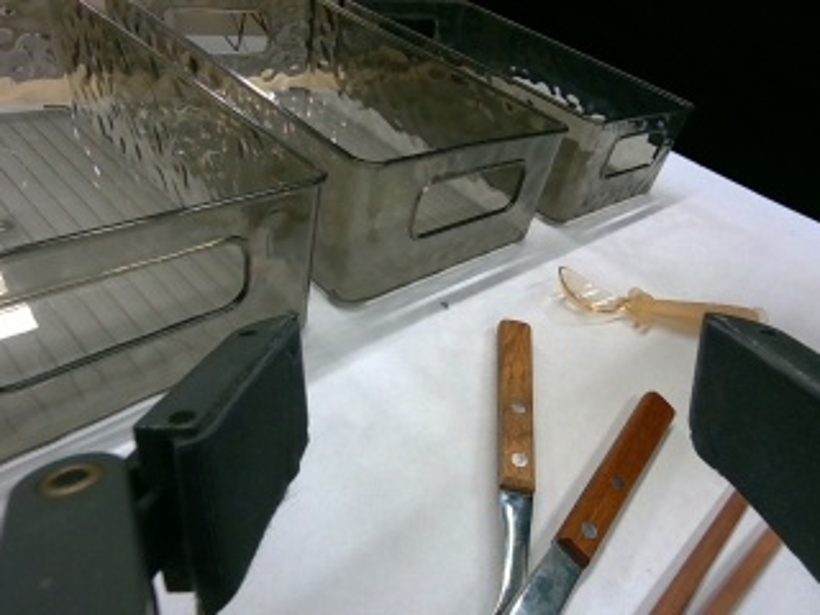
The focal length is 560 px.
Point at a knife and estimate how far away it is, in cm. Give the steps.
Position in the image: (552, 580)
Opposite edges: (576, 500), (611, 522)
Apparent span = √((611 − 576)² + (522 − 500)²) = 41 px
Actual span ≈ 1.4 cm
Distance from the camera = focal length × actual span ÷ apparent span = 560 × 1.4 ÷ 41 = 19.1 cm
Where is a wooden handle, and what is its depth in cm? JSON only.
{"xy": [621, 470], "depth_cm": 21.4}
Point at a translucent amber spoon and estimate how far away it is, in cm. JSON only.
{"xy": [649, 311], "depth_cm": 31.5}
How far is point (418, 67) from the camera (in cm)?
38.5
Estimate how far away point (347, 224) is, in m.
0.24
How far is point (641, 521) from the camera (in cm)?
21.1
